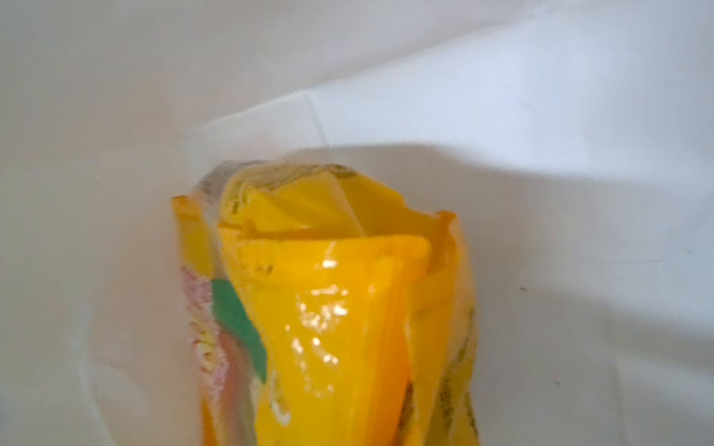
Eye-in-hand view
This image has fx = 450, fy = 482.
How much distance separates the camera from the spot at pixel (x=322, y=416)? Roughly is fine. Reply in plain English.

The depth is 0.09m.

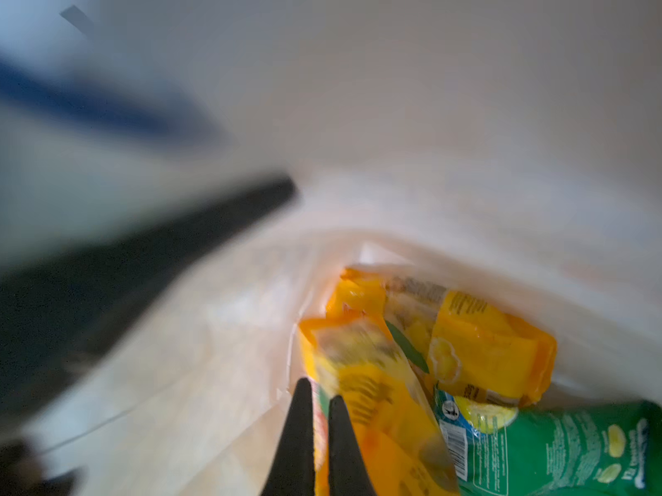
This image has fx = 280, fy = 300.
How much distance separates the camera from the spot at pixel (x=504, y=405)? Roughly is fine. Reply in plain English.

The depth is 0.18m.

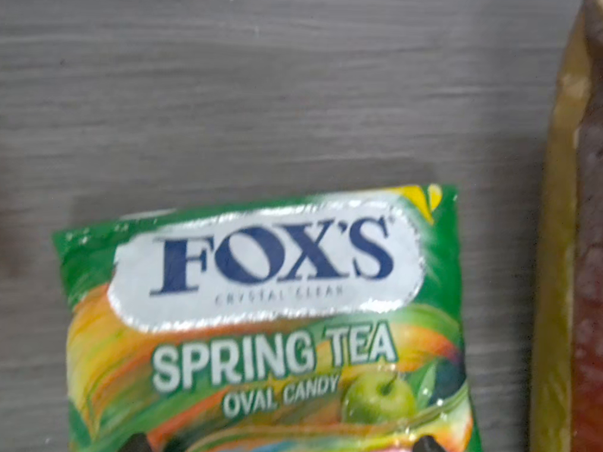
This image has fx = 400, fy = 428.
How much distance separates the camera from the spot at pixel (x=401, y=323)? Roughly is fine. Reply in plain English.

The depth is 0.12m.

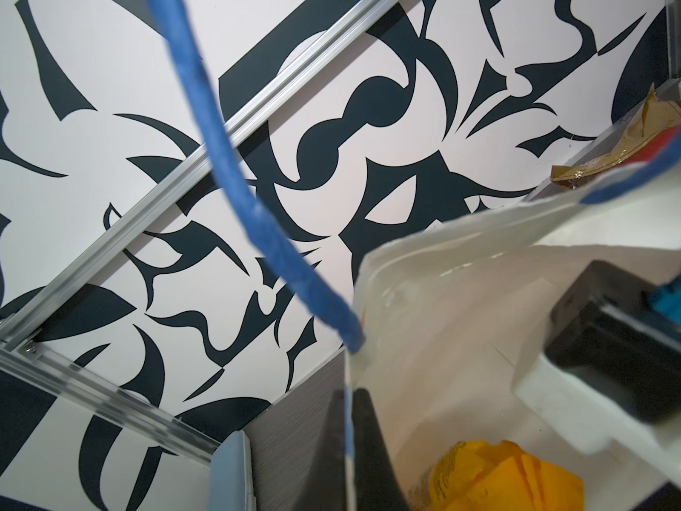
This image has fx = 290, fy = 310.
How much distance separates the camera from the spot at pixel (x=24, y=198)? Roughly is fine. Reply in plain English.

The depth is 0.37m.

